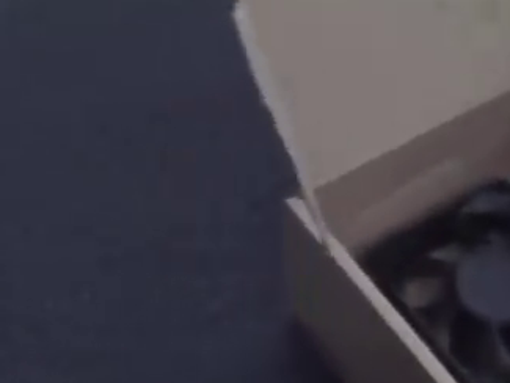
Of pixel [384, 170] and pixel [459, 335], pixel [459, 335] is lower.
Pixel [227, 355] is 0.0 centimeters above the table.
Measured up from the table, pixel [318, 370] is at 0.0 centimeters.
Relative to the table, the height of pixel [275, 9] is 15.0 centimeters.
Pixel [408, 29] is 12.5 centimeters above the table.
